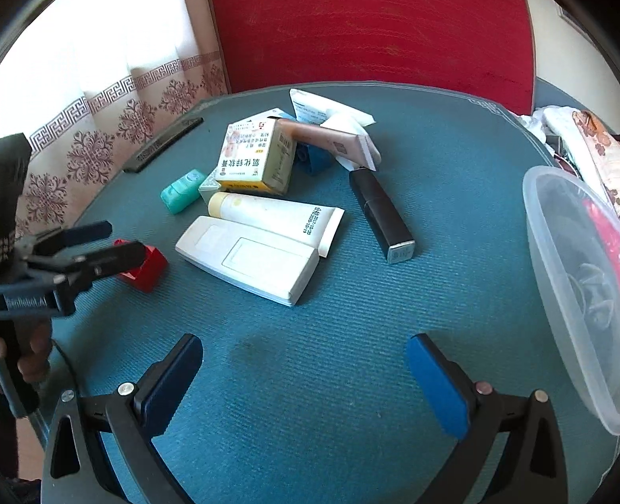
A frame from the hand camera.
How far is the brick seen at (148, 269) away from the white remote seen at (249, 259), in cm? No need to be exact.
8 centimetres
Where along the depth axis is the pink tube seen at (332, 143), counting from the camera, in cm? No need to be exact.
14 centimetres
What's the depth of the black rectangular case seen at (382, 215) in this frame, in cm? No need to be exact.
14 centimetres
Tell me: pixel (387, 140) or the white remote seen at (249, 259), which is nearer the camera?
The white remote seen at (249, 259)
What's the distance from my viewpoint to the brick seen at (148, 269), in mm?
144 millimetres
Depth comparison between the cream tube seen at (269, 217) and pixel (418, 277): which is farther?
The cream tube seen at (269, 217)
